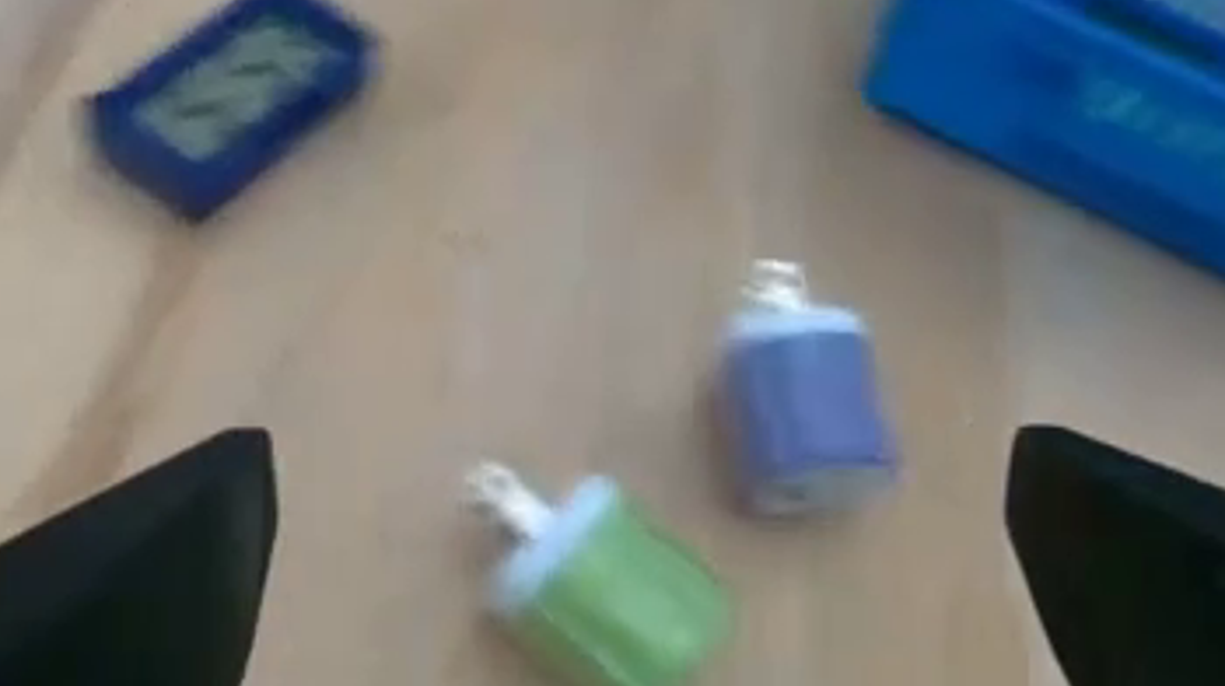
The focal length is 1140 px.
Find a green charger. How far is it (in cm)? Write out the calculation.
Position in the image: (607, 600)
Endpoints: (522, 640), (639, 511)
Apparent size = √((639 - 522)² + (640 - 511)²) = 174 px
Actual size ≈ 3.0 cm
Depth = focal length × actual size / apparent size = 1140 × 3.0 / 174 = 19.7 cm
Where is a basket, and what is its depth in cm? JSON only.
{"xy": [1212, 40], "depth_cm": 33.3}
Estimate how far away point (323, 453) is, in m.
0.224
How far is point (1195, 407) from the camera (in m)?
0.266
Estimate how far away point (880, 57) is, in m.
0.290
